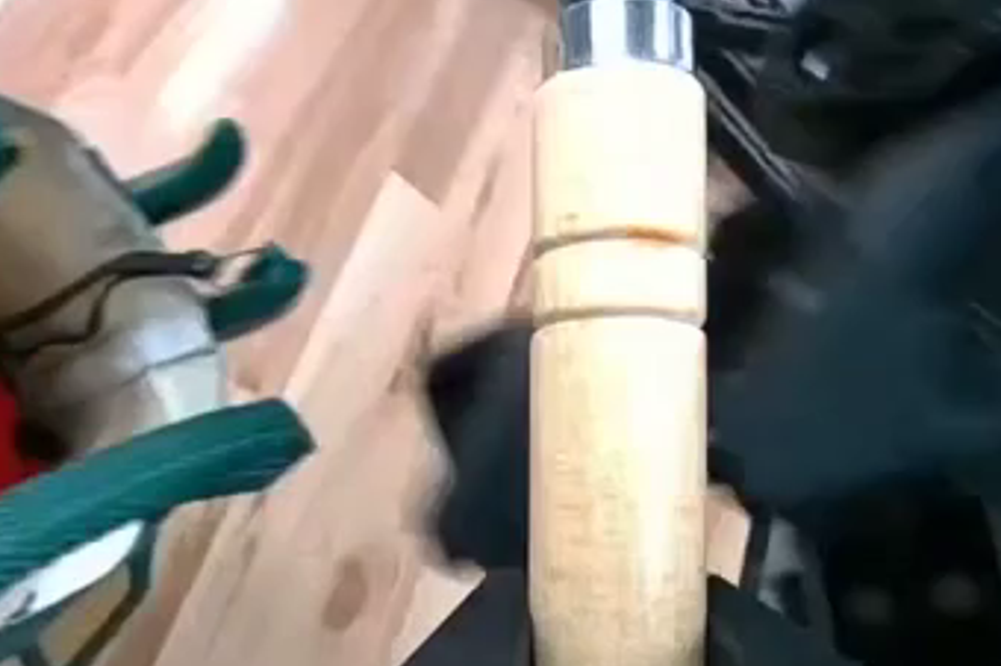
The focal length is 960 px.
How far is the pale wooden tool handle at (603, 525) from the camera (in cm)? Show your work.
Actual size ≈ 1.6 cm
Endpoints: (534, 525), (702, 526)
Size in the image = sqrt((702 - 534)^2 + (526 - 525)^2) = 168 px
Depth = focal length * actual size / size in the image = 960 * 1.6 / 168 = 9.1 cm
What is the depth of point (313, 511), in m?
0.417
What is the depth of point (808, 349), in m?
0.134
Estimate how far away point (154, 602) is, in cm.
36.4
